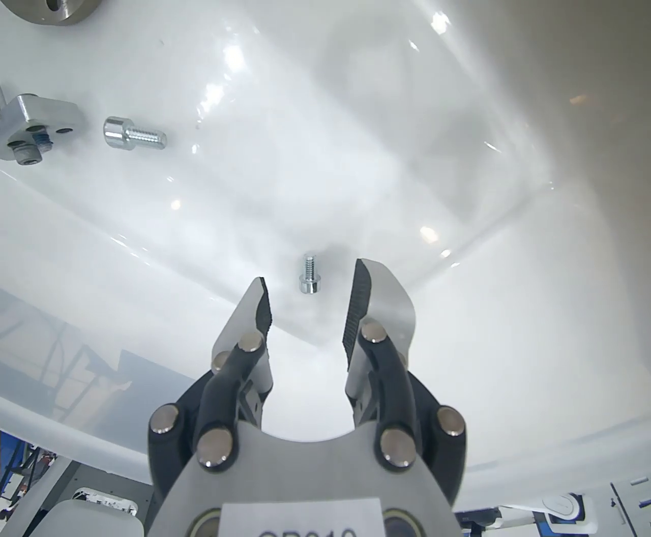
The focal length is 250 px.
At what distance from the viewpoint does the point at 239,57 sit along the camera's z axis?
0.088 meters

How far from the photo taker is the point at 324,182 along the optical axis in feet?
0.380

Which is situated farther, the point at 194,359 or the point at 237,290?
the point at 194,359

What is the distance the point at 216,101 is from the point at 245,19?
0.031 metres

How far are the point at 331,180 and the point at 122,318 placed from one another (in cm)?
19.9

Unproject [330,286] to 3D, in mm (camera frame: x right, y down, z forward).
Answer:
(6, 15, 156)

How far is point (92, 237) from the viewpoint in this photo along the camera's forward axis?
14.5 cm

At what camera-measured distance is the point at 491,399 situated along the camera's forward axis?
0.741ft

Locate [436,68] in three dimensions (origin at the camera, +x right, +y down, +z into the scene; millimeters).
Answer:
(44, -74, 87)

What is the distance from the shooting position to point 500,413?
240 millimetres

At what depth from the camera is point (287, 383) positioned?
0.231m

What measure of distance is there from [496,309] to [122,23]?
0.797ft

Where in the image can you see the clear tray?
[457,152]

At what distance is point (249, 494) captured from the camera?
1.94 inches

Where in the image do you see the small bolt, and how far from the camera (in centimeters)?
(308, 279), 14.7 centimeters

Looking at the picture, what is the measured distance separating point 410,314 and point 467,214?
0.214 feet

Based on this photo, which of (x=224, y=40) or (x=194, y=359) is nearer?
(x=224, y=40)

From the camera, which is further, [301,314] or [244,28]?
[301,314]

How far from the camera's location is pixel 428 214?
0.403 ft
